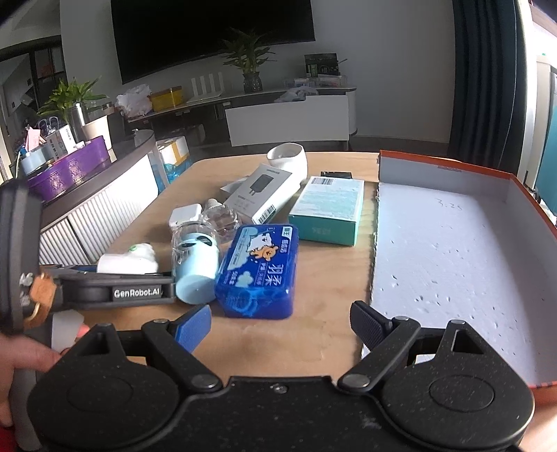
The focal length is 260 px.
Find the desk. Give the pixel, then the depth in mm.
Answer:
[324, 334], 177 mm

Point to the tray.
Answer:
(453, 264)

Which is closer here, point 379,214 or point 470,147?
point 379,214

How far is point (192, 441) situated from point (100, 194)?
647 mm

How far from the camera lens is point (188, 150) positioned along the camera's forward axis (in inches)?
54.29

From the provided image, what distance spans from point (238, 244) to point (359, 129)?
5.306 feet

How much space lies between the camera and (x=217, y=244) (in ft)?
0.76

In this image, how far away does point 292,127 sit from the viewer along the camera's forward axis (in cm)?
116.3

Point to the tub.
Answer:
(197, 271)

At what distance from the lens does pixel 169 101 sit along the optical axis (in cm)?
135.6

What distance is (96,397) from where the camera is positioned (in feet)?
0.14

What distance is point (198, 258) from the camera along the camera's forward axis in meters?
0.20

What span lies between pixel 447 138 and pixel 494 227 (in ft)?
5.30

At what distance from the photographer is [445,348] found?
0.208 feet

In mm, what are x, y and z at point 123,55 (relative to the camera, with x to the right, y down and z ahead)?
(-1138, -1366, 1231)

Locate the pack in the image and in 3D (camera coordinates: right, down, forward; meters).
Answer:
[259, 271], at (-0.015, 0.020, 0.189)

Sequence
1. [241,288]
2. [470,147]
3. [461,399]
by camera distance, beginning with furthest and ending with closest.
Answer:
[470,147] > [241,288] > [461,399]

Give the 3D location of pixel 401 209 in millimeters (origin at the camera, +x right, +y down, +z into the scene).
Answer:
(148, -43, 294)

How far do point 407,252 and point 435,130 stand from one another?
1671 mm

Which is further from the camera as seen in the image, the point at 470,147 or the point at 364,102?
the point at 364,102

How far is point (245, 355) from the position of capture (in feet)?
0.56

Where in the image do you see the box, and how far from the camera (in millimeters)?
(327,212), 251 millimeters
